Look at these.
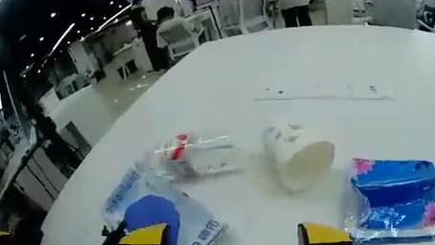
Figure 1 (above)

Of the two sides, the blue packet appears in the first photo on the left.
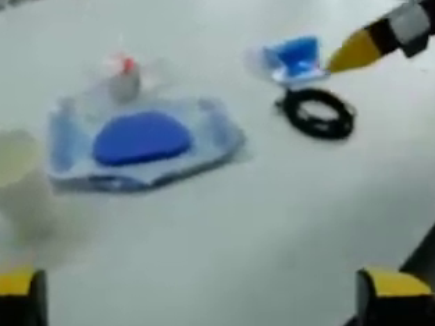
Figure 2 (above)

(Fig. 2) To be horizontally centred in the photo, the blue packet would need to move left.
